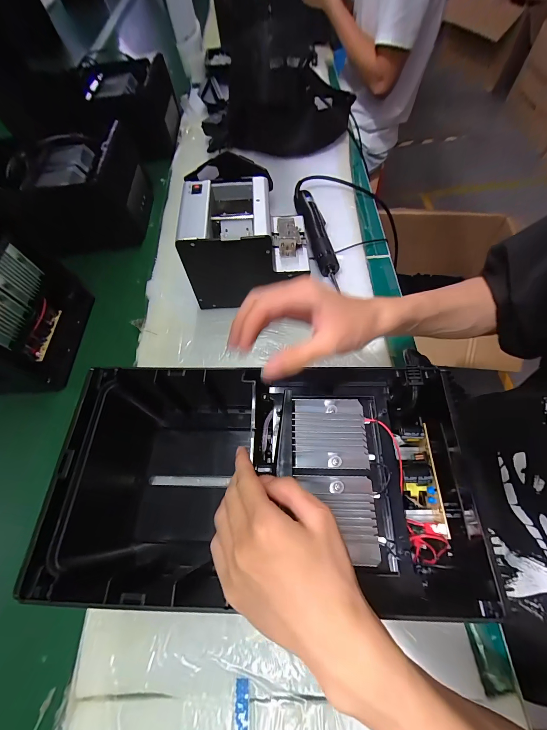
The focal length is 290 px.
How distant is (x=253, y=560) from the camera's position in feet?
0.598

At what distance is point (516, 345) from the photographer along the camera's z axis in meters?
0.333

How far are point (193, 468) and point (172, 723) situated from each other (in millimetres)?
226

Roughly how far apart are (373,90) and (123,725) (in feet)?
4.323

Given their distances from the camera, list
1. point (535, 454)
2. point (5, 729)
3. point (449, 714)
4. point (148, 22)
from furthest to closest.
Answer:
point (148, 22) → point (5, 729) → point (535, 454) → point (449, 714)

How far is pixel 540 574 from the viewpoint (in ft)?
0.805

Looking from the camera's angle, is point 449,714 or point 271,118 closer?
point 449,714

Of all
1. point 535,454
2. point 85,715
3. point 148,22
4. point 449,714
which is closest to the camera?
point 449,714

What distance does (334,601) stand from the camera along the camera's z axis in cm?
17.6

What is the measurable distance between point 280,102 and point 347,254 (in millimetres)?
392

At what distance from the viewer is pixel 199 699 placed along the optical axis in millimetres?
278

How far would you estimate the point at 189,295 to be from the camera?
1.677ft

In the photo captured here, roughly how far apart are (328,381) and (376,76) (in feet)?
3.160

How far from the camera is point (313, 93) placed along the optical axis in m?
0.607

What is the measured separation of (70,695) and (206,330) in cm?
43.5

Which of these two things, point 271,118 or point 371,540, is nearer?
point 371,540

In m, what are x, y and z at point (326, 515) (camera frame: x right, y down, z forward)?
(0.036, 0.103, 0.200)

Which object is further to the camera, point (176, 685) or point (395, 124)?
point (395, 124)

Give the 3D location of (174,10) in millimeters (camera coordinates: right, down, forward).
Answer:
(-261, -937, 770)

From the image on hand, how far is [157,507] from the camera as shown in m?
0.359

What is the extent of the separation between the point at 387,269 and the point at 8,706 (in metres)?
1.565

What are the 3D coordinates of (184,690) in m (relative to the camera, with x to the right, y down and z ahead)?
(-0.086, 0.315, 0.282)

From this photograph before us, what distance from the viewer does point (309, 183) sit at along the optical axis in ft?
1.952
